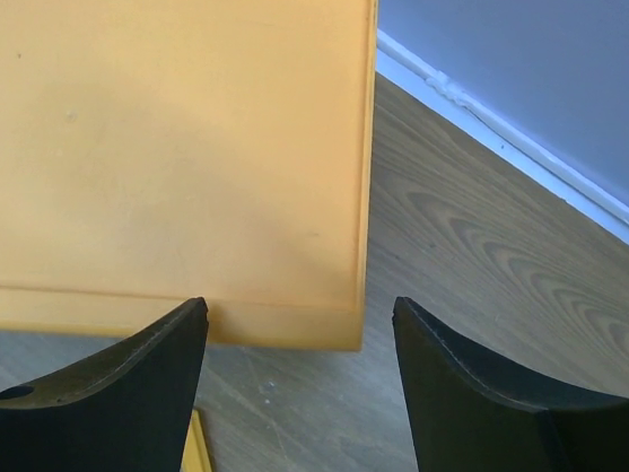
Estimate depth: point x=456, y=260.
12.5 inches
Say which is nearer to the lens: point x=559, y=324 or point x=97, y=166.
Point x=97, y=166
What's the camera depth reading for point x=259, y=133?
6.7 inches
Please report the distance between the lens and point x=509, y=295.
12.4 inches
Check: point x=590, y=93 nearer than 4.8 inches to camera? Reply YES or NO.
NO
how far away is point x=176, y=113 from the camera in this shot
6.7 inches
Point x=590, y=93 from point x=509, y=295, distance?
5.6 inches
